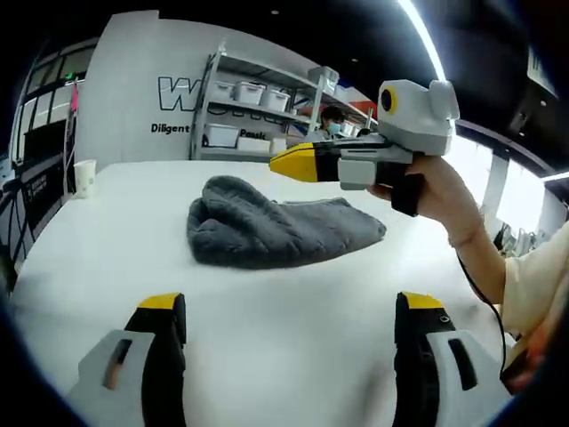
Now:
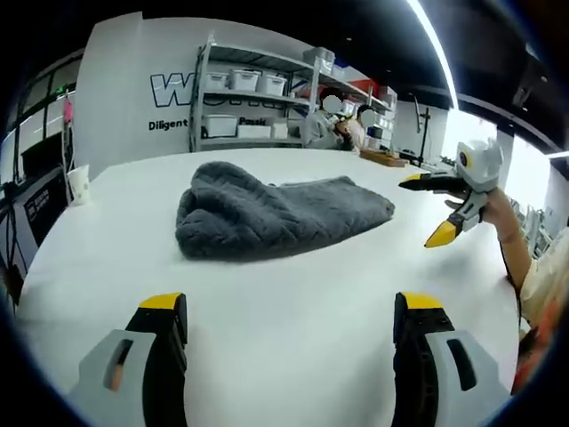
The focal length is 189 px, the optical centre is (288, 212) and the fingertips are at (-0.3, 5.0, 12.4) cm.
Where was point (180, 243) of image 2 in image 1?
[193, 248]
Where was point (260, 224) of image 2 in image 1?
[268, 237]
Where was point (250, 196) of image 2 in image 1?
[258, 210]
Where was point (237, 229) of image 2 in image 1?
[248, 241]
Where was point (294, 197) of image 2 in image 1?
[296, 214]
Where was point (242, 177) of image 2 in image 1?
[251, 193]
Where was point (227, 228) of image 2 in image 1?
[238, 238]
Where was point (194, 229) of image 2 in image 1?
[209, 237]
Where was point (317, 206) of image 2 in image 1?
[317, 225]
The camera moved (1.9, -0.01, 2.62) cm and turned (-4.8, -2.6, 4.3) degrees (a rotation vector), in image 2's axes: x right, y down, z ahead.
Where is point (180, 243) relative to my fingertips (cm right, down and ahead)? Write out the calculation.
Same point in image 1: (193, 248)
Lens distortion: too large to triangulate
Estimated depth: about 17.8 cm
Right of the camera: about -11.7 cm
Down from the camera: about 3.3 cm
Offset = (right, down, depth) - fingertips = (-11.7, 3.3, 17.8) - (-0.3, 5.0, 12.4) = (-11.4, -1.7, 5.4) cm
Is that point where the fingertips would close? no
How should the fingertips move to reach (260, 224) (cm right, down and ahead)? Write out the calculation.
Same point in image 1: (268, 237)
Lens distortion: small
Without the rotation = (268, 237) rotated by (4.8, 2.6, -4.3) degrees = (278, 222)
Disparity in x = 278 - 260 = 18 px
Pixels from centre = 278 - 288 = -10 px
Depth = (focal length * move right - pixels from centre * move ahead) / disparity = (189 * 1.9 - (-10) * 2.62) / 18 = (359.1 - (-26.2)) / 18 = 385.3 / 18 = 21.4 cm
Right of the camera = (x - centre x) * depth / focal length = (260 - 288) * 21.4 / 189 = -3.2 cm
Down from the camera = (y - centre y) * depth / focal length = (224 - 212) * 21.4 / 189 = 1.4 cm
Offset = (right, down, depth) - fingertips = (-3.2, 1.4, 21.4) - (-0.3, 5.0, 12.4) = (-2.9, -3.6, 9.0) cm
Is that point where the fingertips would close? no
